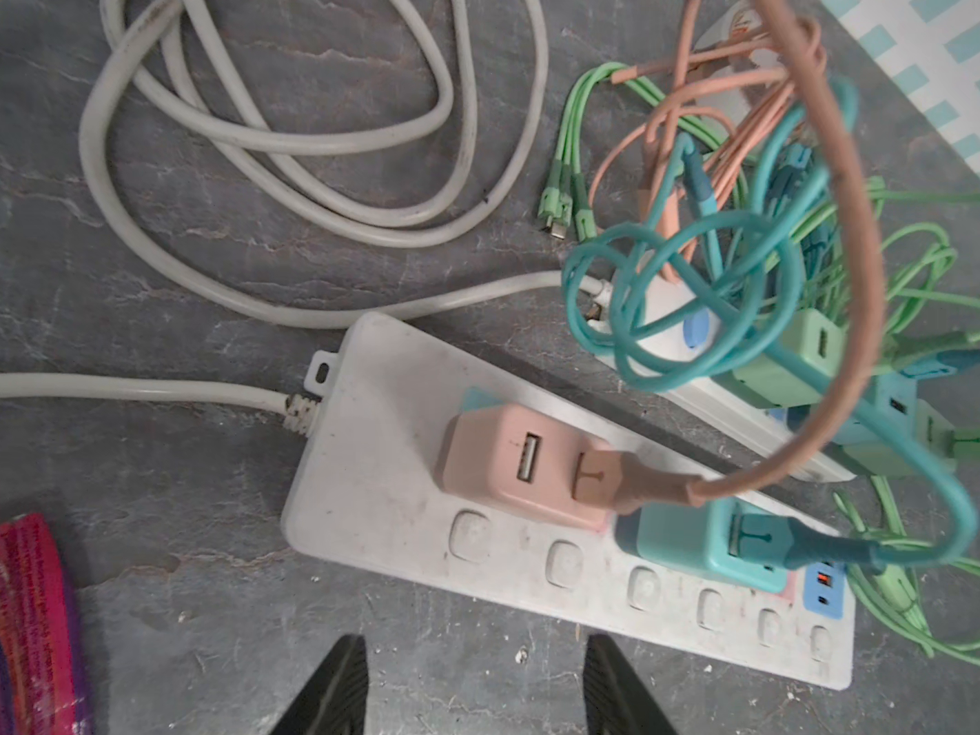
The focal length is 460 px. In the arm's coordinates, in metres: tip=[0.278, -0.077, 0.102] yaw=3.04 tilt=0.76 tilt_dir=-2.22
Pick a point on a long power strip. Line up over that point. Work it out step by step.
Long power strip: pixel (374, 466)
Going straight down, the gripper lands at: (365, 580)
Gap right in the picture ≈ -0.006 m
Gap up in the picture ≈ 0.039 m
Picture right, in the arm's axes = (cos(yaw), sin(yaw)) = (cos(3.04), sin(3.04)) = (-0.995, 0.101)
Picture up, in the arm's axes = (-sin(yaw), cos(yaw)) = (-0.101, -0.995)
Move = gap right × picture right + gap up × picture up = -0.006 × (-0.995, 0.101) + 0.039 × (-0.101, -0.995) = (0.002, -0.039) m
Target = tip + move = (0.278, -0.077) + (0.002, -0.039) = (0.280, -0.116) m
Distance to move = √(0.002² + (-0.039)²) = 0.039 m
Lined up to begin with (within 0.02 m)? 0.039 ≥ 0.02, so no
